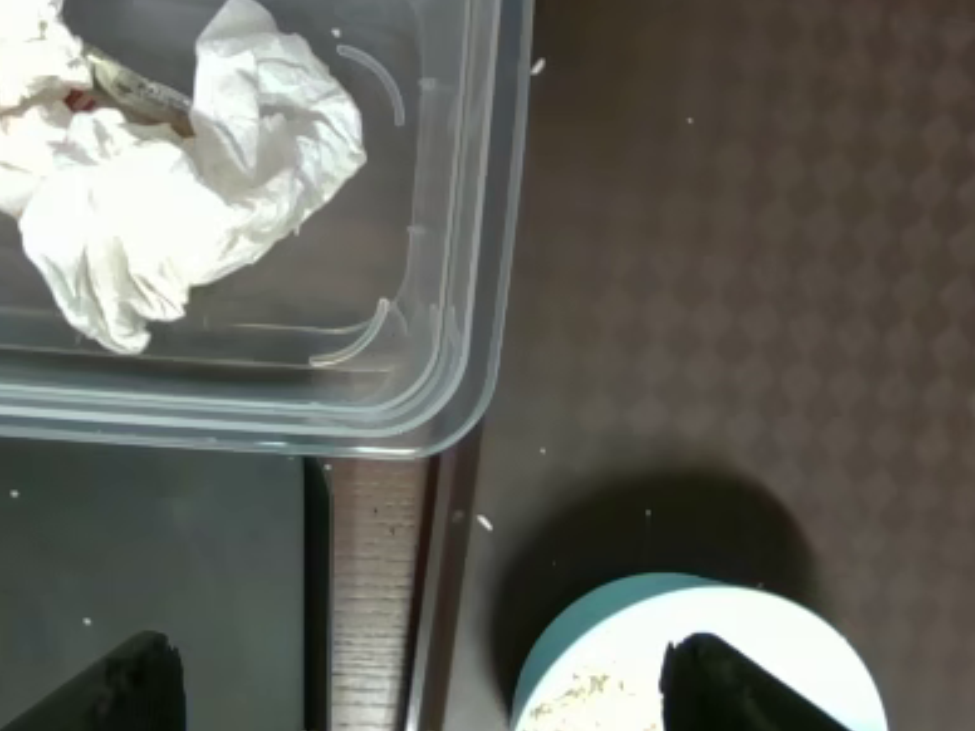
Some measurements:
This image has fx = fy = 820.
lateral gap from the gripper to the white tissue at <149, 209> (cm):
6.6 to the left
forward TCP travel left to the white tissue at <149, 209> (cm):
12.7
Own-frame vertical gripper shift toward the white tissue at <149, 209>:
up
